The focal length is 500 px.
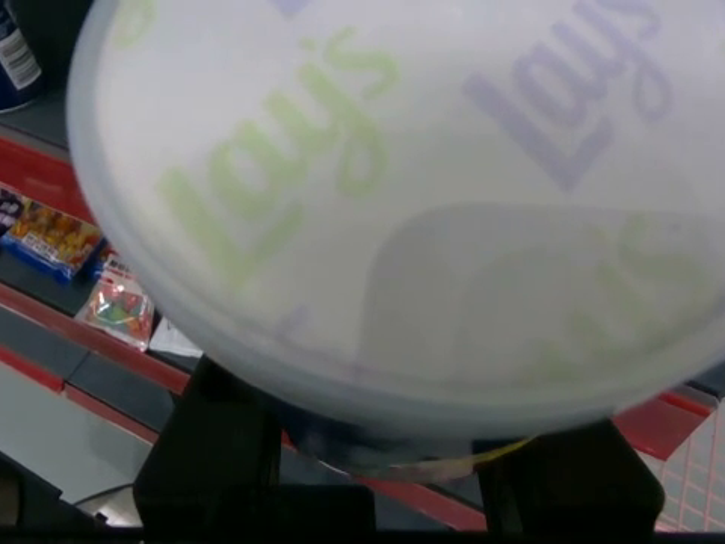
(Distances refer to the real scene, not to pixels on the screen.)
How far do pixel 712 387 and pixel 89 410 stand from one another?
116.2 cm

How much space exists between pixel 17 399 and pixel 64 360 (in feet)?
0.535

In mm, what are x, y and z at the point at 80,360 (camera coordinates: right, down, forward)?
(-642, 201, 1082)

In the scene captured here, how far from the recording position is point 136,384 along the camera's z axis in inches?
41.51

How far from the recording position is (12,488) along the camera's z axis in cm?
33.7

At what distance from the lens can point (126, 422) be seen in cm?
104.2

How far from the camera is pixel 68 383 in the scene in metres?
1.062

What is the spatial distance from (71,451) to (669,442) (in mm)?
1171

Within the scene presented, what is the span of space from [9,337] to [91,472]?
14.84 inches

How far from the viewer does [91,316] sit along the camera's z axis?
2.299 feet

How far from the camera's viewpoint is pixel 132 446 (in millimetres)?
1058

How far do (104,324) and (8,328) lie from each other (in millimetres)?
632

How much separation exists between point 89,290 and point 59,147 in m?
0.467

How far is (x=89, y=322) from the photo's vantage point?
0.699 meters

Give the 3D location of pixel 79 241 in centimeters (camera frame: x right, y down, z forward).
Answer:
(-44.4, -4.8, 74.4)

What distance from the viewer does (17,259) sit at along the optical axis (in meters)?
0.753

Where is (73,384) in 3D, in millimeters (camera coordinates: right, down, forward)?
(-645, 251, 1058)

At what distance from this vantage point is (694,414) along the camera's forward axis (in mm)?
242
